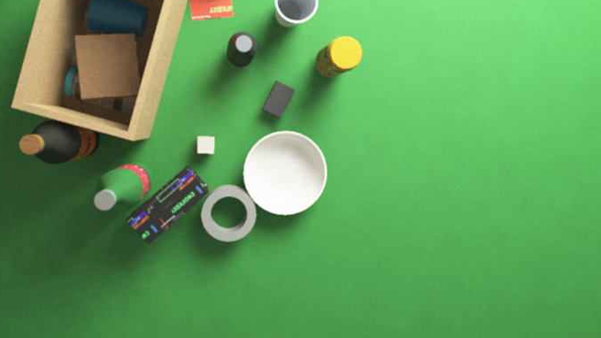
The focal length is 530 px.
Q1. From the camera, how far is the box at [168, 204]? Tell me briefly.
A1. Roughly 1022 mm from the viewpoint.

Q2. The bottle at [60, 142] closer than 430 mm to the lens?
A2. no

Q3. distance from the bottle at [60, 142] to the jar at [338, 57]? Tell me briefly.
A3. About 518 mm, straight-line.

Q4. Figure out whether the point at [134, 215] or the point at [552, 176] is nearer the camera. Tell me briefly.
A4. The point at [134, 215] is nearer.

